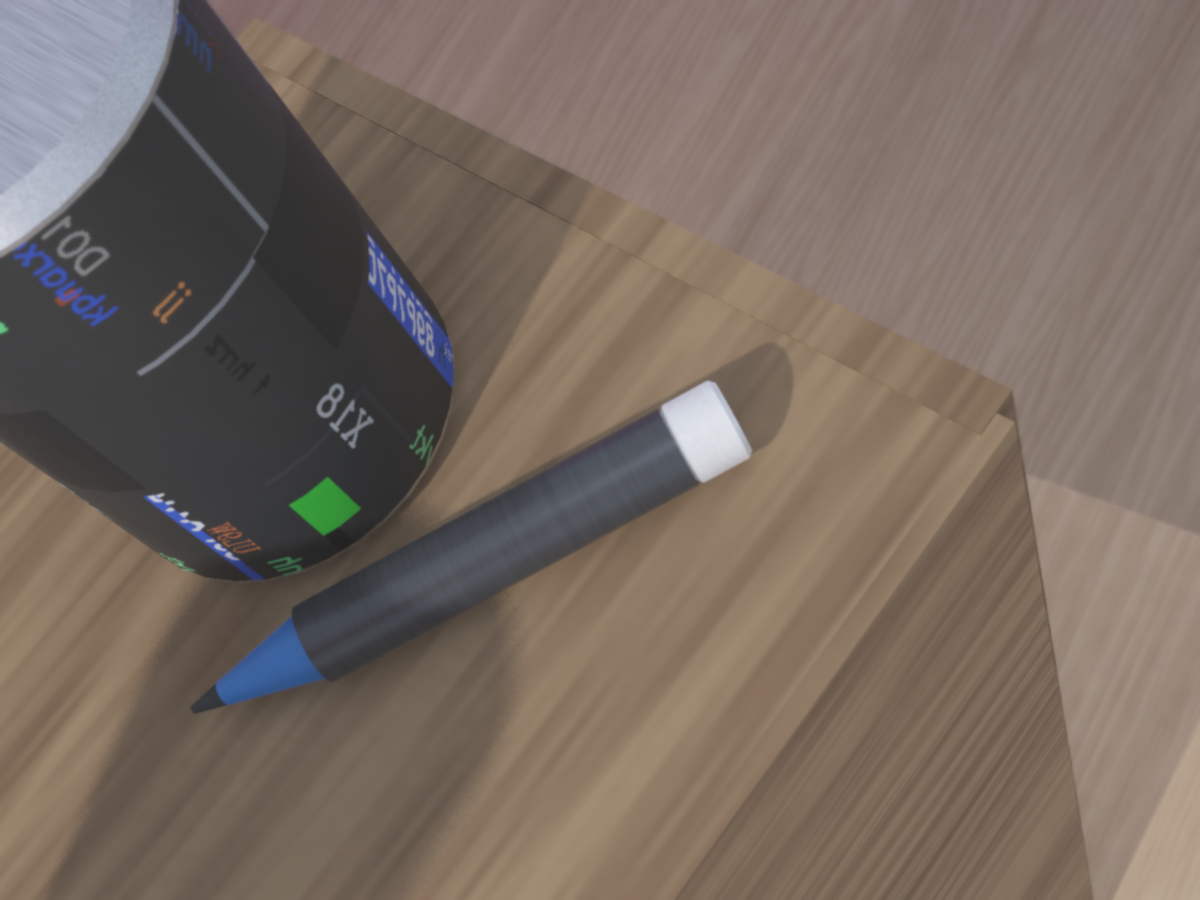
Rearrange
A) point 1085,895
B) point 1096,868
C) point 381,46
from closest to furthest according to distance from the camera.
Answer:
point 1085,895
point 1096,868
point 381,46

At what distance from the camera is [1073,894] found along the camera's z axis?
1.856 feet

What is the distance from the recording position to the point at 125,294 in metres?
0.22

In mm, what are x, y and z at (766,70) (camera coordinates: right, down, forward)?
(214, -488, 1974)

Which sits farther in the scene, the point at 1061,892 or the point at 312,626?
the point at 1061,892

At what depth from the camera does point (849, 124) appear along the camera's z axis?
1895 millimetres

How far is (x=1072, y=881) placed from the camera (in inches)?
21.63

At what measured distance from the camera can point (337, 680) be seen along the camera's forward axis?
27.5cm

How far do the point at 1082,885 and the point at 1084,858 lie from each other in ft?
0.11

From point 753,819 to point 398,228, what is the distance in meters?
0.15

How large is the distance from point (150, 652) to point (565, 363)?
98 millimetres

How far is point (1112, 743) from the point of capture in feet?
2.30

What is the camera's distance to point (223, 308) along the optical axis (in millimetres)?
231

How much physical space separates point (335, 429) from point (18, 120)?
0.255 ft

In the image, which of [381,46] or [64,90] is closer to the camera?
[64,90]

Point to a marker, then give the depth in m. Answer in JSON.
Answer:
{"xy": [493, 547], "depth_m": 0.266}

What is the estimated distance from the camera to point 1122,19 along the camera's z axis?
1841mm

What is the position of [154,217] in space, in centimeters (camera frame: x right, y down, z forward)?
(-6.2, -3.2, 21.4)
